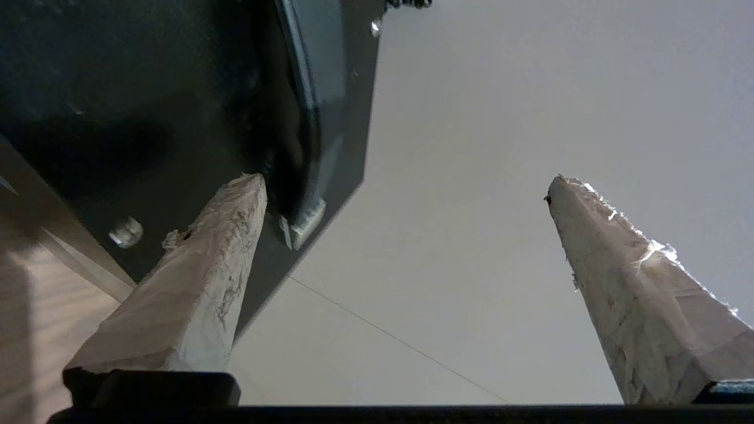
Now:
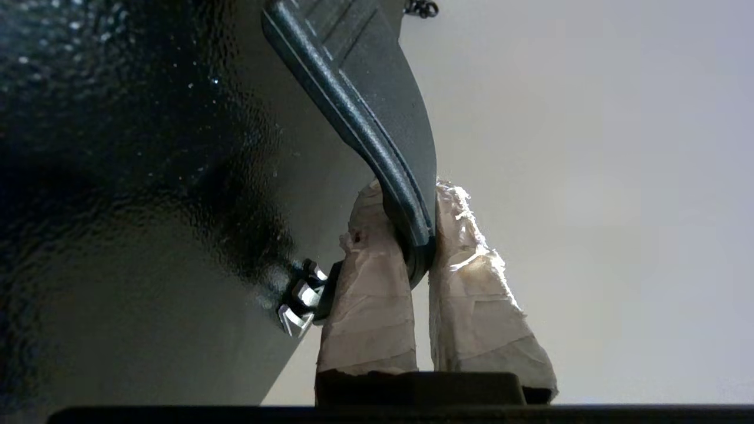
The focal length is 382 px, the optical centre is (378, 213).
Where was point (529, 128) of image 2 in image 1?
[525, 127]
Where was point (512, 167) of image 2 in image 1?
[509, 161]
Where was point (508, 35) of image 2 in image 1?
[511, 44]
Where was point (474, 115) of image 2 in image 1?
[477, 113]
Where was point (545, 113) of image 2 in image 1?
[541, 114]
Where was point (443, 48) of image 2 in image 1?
[453, 53]
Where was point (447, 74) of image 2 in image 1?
[456, 76]
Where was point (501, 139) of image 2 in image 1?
[500, 135]
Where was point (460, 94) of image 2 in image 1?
[466, 94]
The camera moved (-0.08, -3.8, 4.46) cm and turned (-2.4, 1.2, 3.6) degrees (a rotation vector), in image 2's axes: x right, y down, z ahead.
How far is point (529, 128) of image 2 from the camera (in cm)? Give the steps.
Match in image 1: (525, 127)
Lens distortion: small
Without the rotation = (525, 127) rotated by (2.4, -1.2, -3.6) degrees = (511, 102)
Disparity in y = 102 - 128 = -26 px
Pixels from centre = 102 - 213 = -111 px
Depth = (focal length × move down - pixels from centre × move ahead) / disparity = (382 × (-3.8) - (-111) × 4.46) / (-26) = (-1451.6 - (-495.06)) / (-26) = -956.54 / (-26) = 36.8 cm
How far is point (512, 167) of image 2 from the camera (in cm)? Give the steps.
Match in image 1: (509, 161)
Lens distortion: small
Without the rotation = (509, 161) rotated by (2.4, -1.2, -3.6) degrees = (497, 137)
Disparity in y = 137 - 167 = -30 px
Pixels from centre = 137 - 213 = -76 px
Depth = (focal length × move down - pixels from centre × move ahead) / disparity = (382 × (-3.8) - (-76) × 4.46) / (-30) = (-1451.6 - (-338.96)) / (-30) = -1112.64 / (-30) = 37.1 cm
